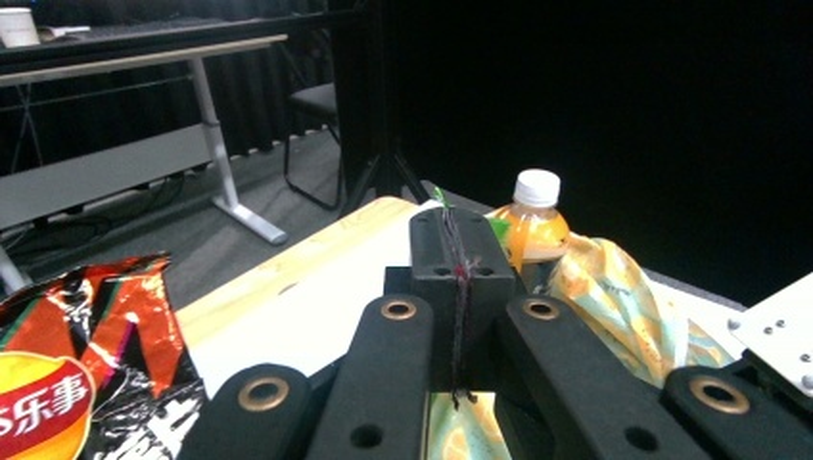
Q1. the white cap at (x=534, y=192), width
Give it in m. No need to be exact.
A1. Roughly 0.03 m.

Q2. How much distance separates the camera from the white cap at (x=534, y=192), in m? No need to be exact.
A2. The camera is 0.30 m from the white cap at (x=534, y=192).

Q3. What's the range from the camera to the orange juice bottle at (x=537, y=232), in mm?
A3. Somewhere near 306 mm.

